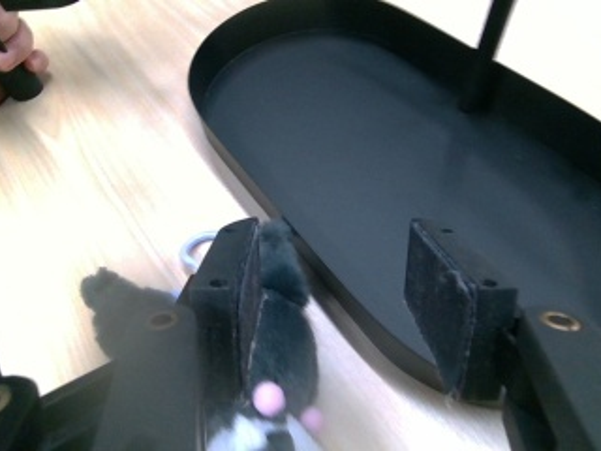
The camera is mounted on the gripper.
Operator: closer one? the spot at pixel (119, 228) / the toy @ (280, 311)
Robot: toy @ (280, 311)
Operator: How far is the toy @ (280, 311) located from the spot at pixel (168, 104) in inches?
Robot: 7.3
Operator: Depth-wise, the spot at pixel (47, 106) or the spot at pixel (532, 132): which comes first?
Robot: spot at pixel (532, 132)
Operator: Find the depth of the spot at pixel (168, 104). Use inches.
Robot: 11.0
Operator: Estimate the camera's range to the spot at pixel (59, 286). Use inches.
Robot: 8.3
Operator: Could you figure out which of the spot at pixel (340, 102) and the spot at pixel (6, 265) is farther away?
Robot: spot at pixel (340, 102)
